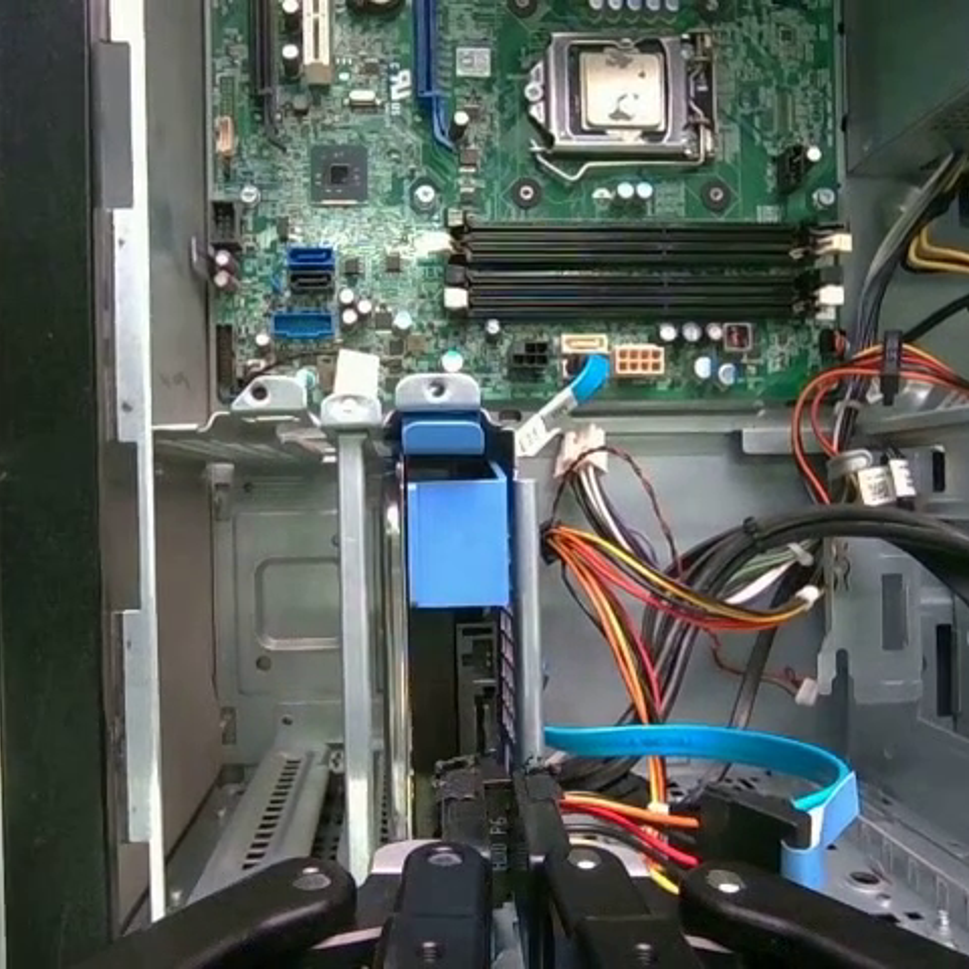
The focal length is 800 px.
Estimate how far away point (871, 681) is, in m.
0.276
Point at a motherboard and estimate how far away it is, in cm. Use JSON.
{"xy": [491, 190], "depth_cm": 31.1}
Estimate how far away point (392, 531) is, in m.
0.176
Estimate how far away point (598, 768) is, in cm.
25.8
